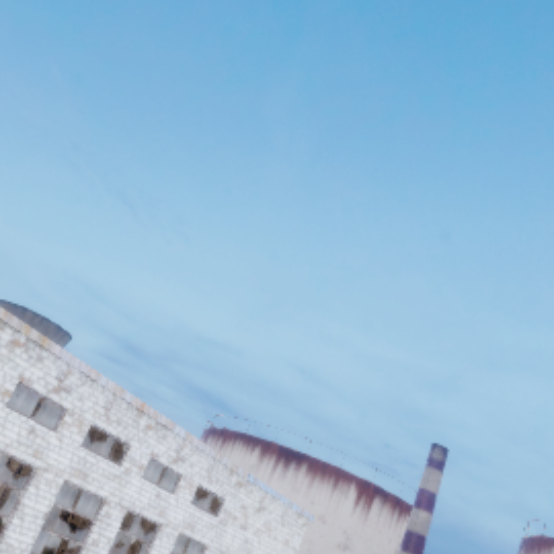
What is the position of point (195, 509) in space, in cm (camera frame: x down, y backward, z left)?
(1225, -3418, 446)

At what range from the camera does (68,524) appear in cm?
3931

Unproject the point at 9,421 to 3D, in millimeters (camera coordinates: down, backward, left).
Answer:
(5532, -23811, 10251)

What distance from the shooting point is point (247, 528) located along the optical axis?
38497 mm

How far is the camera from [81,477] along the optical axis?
27.2 meters

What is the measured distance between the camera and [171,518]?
3253 centimetres

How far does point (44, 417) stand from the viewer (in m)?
46.6

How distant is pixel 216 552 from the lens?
3612 centimetres

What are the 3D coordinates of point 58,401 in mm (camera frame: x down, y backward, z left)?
(5084, -25725, 8984)

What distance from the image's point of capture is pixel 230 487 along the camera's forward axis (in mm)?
36695

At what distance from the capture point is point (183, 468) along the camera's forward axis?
33.0 metres

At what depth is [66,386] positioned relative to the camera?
85.4 ft
